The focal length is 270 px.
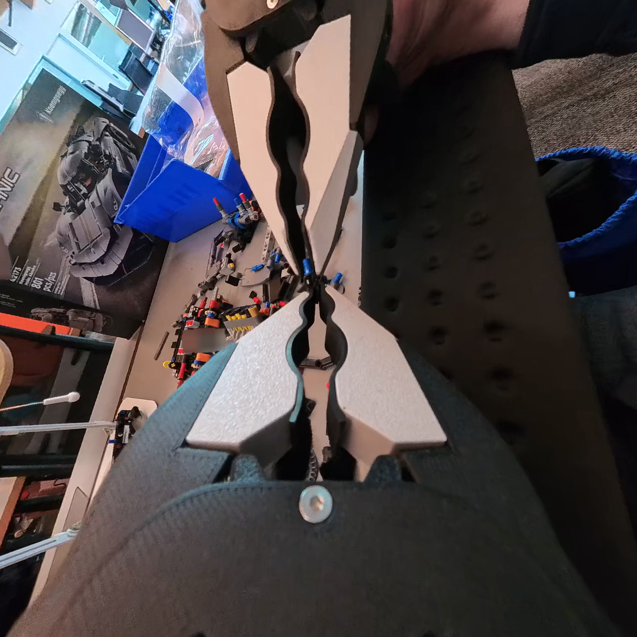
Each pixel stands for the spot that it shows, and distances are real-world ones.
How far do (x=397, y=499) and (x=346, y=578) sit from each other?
0.015 m

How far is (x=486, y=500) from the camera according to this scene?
0.053 meters

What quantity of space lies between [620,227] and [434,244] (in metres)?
0.517

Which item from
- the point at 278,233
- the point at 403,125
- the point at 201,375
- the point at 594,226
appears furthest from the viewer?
the point at 594,226

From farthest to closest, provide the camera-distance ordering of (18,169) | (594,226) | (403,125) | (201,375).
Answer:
(594,226), (18,169), (403,125), (201,375)

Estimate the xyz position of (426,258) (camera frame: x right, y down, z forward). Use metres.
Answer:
(0.063, -0.035, 0.156)

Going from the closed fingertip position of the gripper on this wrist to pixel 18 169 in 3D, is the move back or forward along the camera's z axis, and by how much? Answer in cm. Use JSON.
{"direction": "forward", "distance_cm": 26.8}

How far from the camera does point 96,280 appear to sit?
1.569ft

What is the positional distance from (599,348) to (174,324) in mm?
463

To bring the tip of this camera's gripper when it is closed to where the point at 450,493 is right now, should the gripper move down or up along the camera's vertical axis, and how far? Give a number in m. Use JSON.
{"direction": "down", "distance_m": 0.051}

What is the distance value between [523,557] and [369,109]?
175 millimetres

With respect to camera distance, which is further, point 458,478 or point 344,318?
point 344,318

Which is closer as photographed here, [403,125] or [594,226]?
[403,125]

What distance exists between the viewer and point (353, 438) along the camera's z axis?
69 millimetres

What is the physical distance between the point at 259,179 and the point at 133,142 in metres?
0.627

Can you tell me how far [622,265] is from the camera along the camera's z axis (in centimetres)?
47.9

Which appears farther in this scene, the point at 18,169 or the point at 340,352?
the point at 18,169

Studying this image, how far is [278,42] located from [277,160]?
0.179 feet

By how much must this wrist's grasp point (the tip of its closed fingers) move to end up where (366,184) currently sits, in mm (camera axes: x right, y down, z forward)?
(37, -88, 54)

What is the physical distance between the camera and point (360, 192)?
24.0 centimetres

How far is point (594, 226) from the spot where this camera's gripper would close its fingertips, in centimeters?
63.4

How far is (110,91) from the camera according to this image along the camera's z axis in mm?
3504

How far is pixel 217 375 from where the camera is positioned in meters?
0.081

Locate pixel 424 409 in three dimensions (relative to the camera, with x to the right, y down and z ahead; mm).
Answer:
(28, 24, 71)

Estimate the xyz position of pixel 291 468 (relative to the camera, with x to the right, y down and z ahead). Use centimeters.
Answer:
(-1.9, 10.2, 18.2)

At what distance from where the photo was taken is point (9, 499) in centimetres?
115.1

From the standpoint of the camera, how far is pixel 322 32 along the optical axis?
0.110 metres
